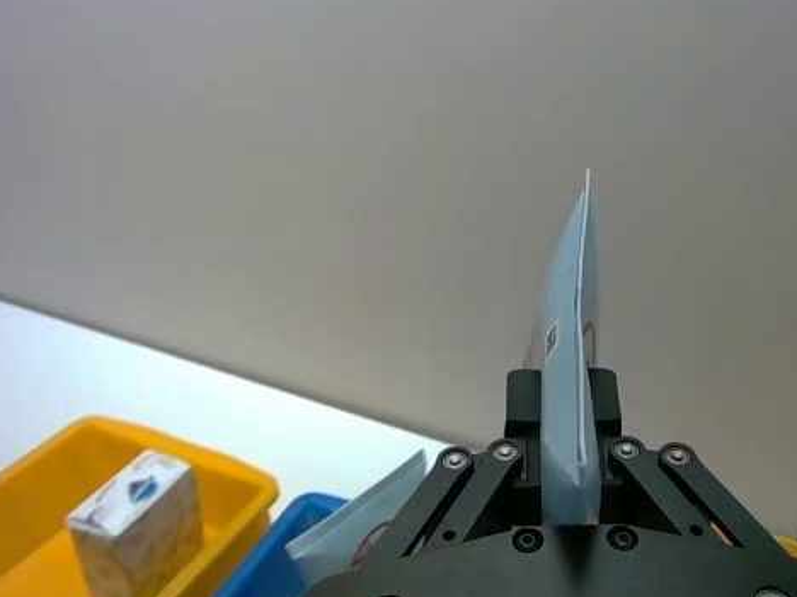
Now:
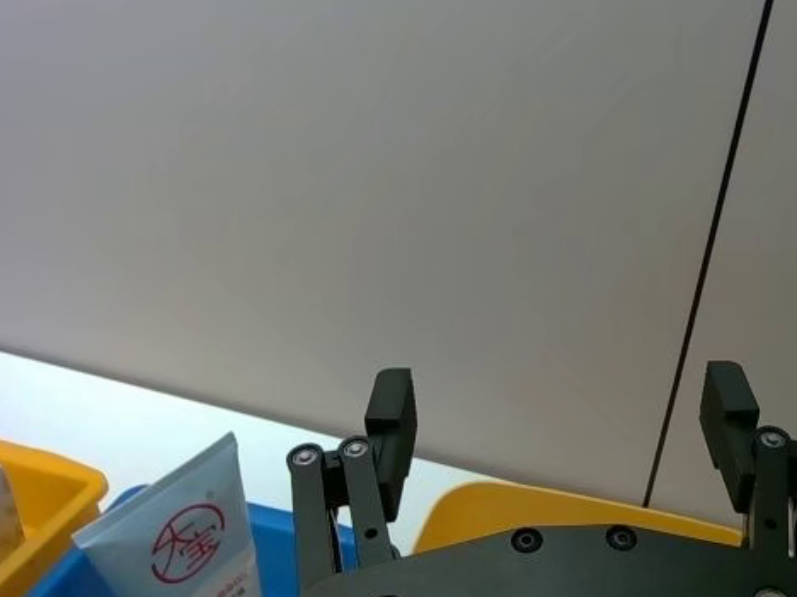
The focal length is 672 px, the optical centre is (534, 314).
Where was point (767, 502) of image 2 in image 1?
on the gripper
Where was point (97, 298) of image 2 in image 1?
[259, 309]
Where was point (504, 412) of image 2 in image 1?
[657, 435]
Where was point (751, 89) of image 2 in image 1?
out of view
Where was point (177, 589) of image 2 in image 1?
out of view
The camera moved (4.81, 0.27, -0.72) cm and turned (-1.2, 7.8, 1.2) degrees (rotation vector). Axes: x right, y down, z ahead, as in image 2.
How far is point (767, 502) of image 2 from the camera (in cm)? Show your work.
In image 1: it moves with the camera, so can't triangulate
Depth by eye ≈ 14.1 cm
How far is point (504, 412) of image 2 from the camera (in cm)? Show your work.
In image 1: (657, 435)
Lens distortion: small
Corrected for the turn = (657, 435) rotated by (1.2, -7.8, -1.2) degrees = (566, 417)
Disparity in x = 566 − 504 = 62 px
Pixels from centre = 566 − 534 = 32 px
Depth = (focal length × move right − pixels from centre × move ahead) / disparity = (672 × 4.81 − 32 × (-0.72)) / 62 = (3232.32 − (-23.04)) / 62 = 3255.36 / 62 = 52.5 cm
